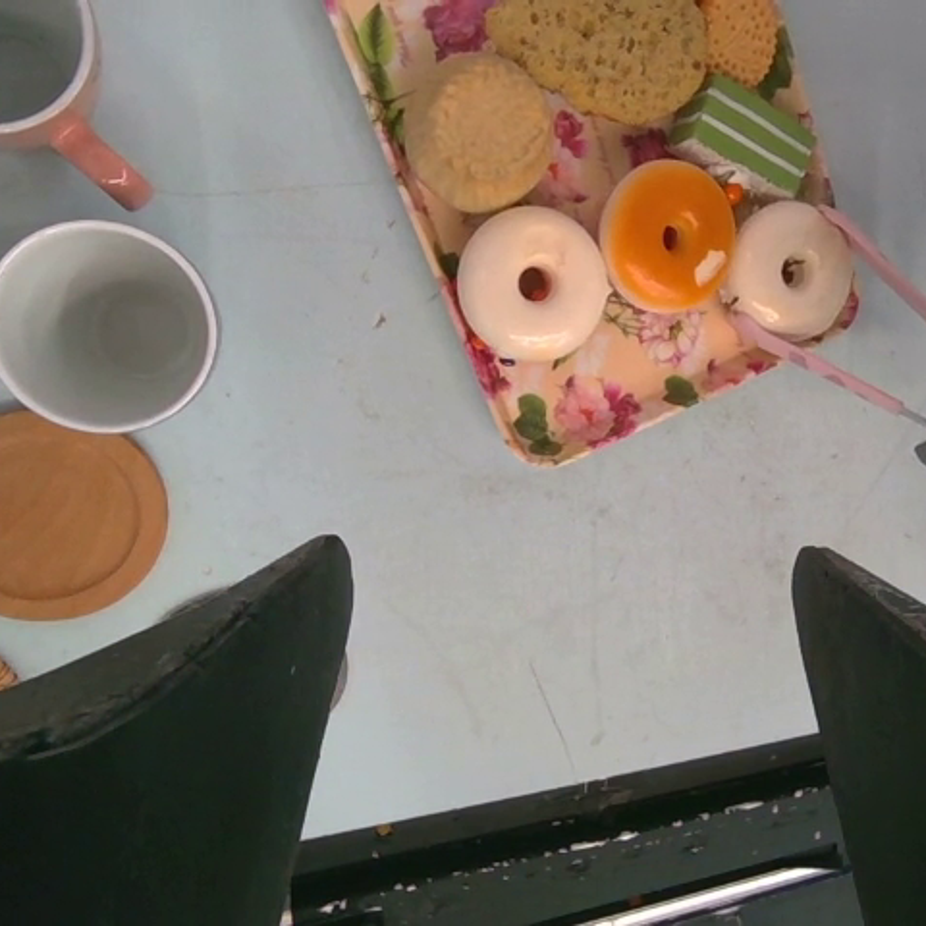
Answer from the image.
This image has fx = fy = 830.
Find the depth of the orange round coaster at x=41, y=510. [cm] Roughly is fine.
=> Looks like 34 cm.
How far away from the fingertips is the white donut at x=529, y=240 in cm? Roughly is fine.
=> Distance is 25 cm.
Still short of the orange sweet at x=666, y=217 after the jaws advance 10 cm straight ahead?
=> yes
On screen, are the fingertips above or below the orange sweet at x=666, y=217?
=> In the picture, the fingertips are below the orange sweet at x=666, y=217.
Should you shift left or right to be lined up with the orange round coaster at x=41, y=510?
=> Left, as far as I can tell.
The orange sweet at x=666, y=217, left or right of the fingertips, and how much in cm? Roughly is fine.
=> Maybe 4 cm right.
